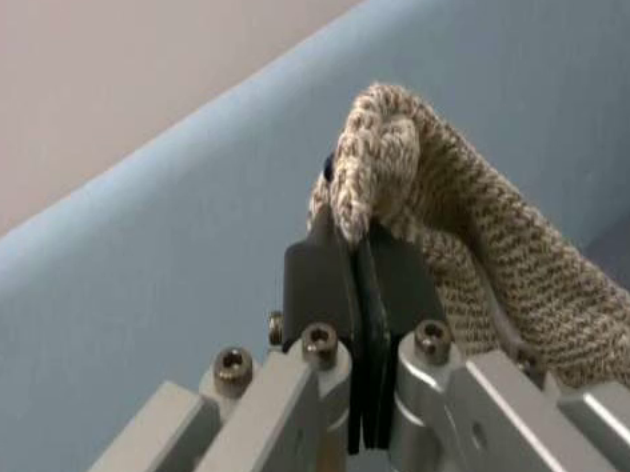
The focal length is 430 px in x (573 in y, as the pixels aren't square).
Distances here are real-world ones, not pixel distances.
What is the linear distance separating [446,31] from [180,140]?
0.364 m

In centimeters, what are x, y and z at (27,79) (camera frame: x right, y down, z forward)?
(-39.5, -16.1, 57.5)

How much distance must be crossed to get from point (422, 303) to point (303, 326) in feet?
0.098

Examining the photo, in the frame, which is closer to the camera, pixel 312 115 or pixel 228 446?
pixel 228 446

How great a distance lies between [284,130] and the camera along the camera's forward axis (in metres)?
0.553

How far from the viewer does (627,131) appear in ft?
2.156

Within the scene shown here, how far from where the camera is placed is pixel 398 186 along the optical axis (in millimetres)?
144

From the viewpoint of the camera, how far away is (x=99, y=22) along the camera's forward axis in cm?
58.6

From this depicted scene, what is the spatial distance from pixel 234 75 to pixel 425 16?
0.911ft

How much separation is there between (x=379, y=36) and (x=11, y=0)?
1.601ft

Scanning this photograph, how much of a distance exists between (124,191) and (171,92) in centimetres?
14.7

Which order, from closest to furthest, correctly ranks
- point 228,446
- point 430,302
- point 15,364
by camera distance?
point 228,446
point 430,302
point 15,364

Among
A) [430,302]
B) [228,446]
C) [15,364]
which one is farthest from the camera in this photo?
[15,364]

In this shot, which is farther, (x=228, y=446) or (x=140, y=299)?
(x=140, y=299)

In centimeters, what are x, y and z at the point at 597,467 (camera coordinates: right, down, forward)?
(4.1, 2.5, 6.3)

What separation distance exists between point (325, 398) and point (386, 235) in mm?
51

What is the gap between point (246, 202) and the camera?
556 millimetres

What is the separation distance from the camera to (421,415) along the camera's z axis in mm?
95

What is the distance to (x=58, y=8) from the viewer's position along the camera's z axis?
1.872 ft

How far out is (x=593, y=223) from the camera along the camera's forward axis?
672mm

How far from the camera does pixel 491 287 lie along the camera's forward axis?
0.552 ft

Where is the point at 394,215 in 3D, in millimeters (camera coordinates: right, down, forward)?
(27, -5, 149)

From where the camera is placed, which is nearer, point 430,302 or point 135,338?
point 430,302
